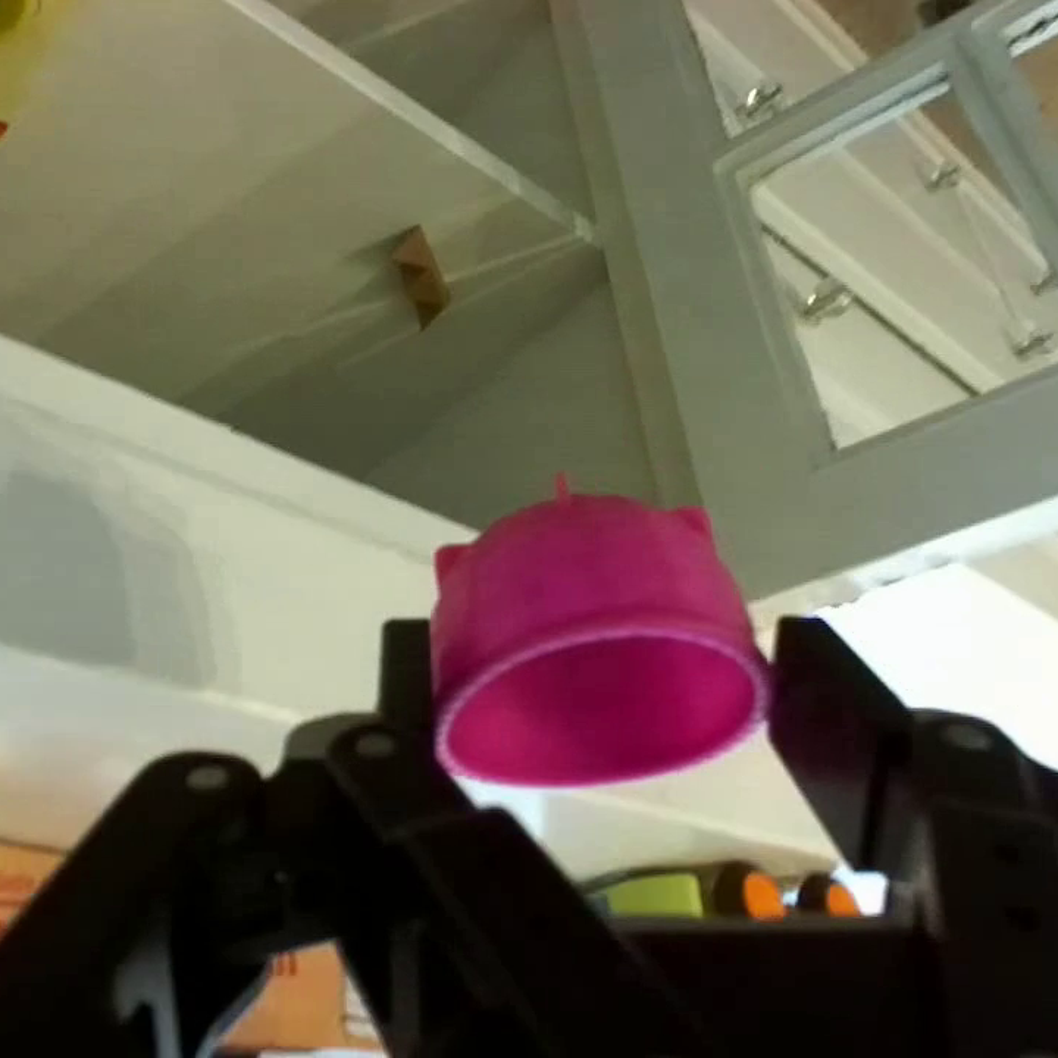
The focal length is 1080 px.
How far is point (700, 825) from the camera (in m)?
0.349
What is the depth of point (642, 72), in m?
0.641
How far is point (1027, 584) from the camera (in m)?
0.725
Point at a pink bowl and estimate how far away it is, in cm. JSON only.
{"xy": [600, 666], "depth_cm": 19.4}
